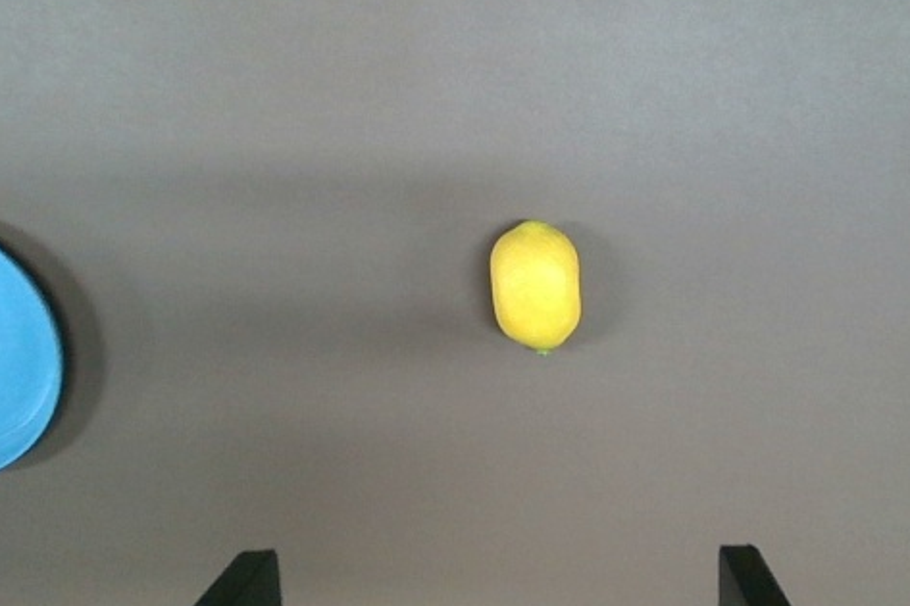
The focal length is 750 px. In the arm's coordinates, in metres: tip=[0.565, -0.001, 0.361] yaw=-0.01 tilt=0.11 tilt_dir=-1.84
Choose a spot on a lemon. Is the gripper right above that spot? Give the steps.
Lemon: at (535, 264)
Where the gripper would land: (541, 276)
Gap right in the picture ≈ -0.003 m
Gap up in the picture ≈ 0.007 m
Picture right, in the arm's axes = (cos(yaw), sin(yaw)) = (cos(-0.01), sin(-0.01)) = (1.000, -0.010)
Picture up, in the arm's axes = (-sin(yaw), cos(yaw)) = (0.010, 1.000)
Move = gap right × picture right + gap up × picture up = -0.003 × (1.000, -0.010) + 0.007 × (0.010, 1.000) = (-0.003, 0.007) m
Target = tip + move = (0.565, -0.001) + (-0.003, 0.007) = (0.562, 0.006) m
Length of the move = √((-0.003)² + 0.007²) = 0.008 m
Lined up (within 0.02 m)? 0.008 < 0.02, so yes
